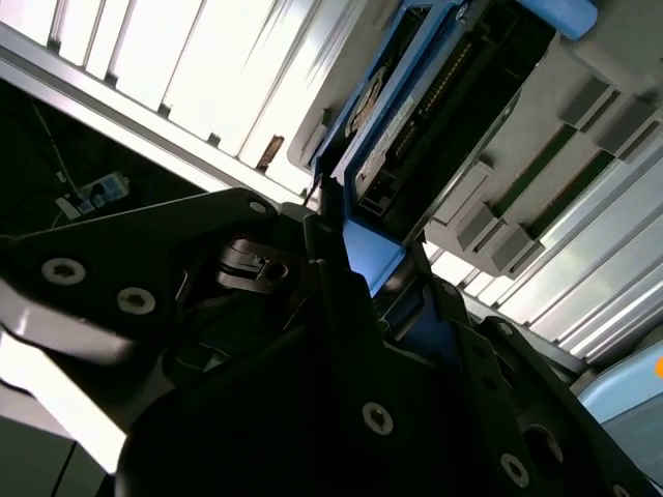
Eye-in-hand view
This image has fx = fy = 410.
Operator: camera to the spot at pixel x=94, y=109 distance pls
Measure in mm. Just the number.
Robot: 295
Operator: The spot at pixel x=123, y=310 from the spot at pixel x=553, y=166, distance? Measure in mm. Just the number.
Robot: 307
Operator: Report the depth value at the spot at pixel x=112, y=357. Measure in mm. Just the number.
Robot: 64
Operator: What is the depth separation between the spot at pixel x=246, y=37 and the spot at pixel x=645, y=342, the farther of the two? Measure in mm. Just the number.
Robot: 102
